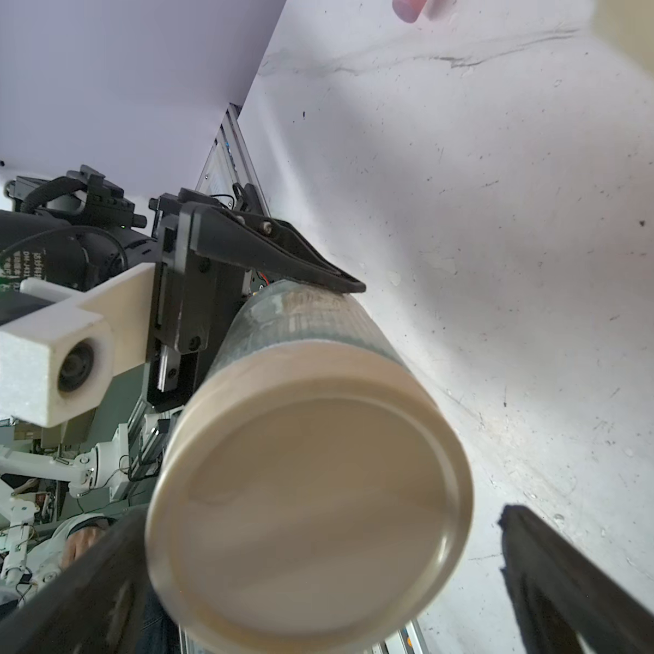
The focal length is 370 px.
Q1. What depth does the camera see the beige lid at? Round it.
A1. ~4 inches

